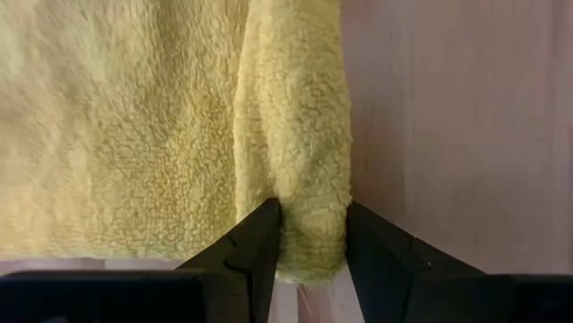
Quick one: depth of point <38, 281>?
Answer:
Approximately 3.4 cm.
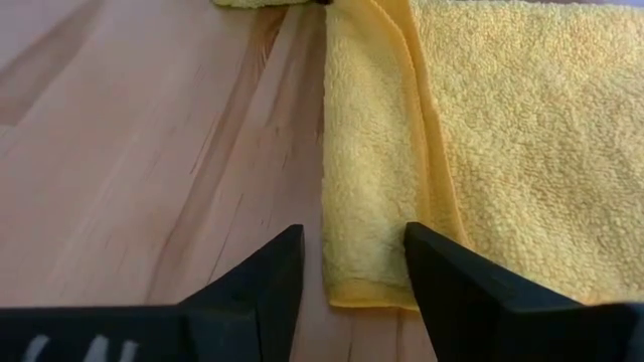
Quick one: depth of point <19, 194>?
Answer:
Approximately 12.0 cm.
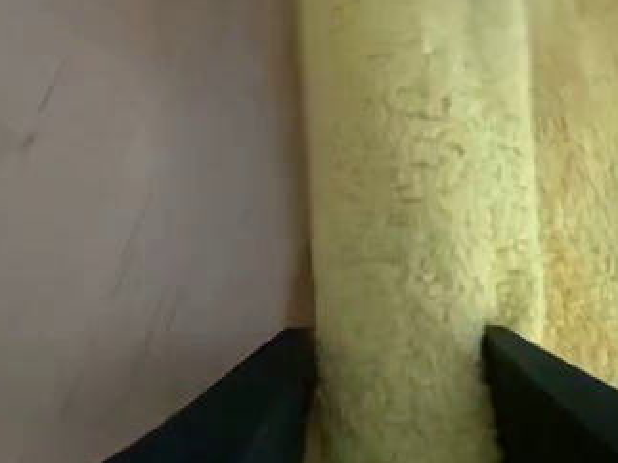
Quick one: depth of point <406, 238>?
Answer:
Approximately 10.0 cm.
